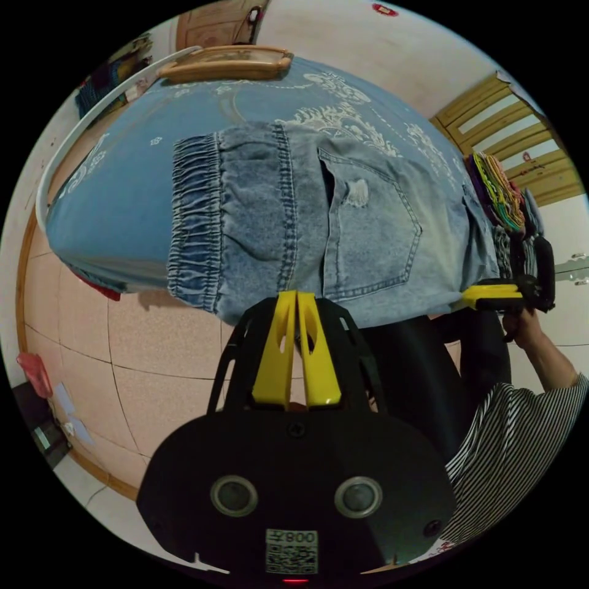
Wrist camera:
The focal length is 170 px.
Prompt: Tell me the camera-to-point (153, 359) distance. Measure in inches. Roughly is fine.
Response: 27

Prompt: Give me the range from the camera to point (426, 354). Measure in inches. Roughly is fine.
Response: 10

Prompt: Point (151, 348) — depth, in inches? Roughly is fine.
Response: 28

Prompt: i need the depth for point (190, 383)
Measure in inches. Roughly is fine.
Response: 30

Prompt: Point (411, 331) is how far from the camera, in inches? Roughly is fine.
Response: 11

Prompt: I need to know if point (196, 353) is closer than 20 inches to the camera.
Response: no

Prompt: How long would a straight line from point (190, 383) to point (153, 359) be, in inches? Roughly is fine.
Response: 10

